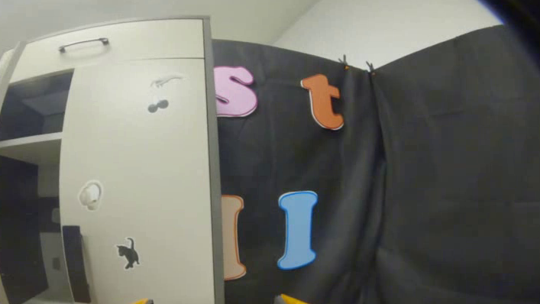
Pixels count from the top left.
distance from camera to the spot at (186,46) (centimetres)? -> About 45.2 cm
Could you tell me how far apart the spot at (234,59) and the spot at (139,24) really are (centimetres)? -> About 50.0 cm
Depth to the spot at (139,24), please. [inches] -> About 17.2 in
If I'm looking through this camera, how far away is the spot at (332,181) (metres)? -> About 0.890 m
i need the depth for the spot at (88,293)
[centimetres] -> About 25.3 cm
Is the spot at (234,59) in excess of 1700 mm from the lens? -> No
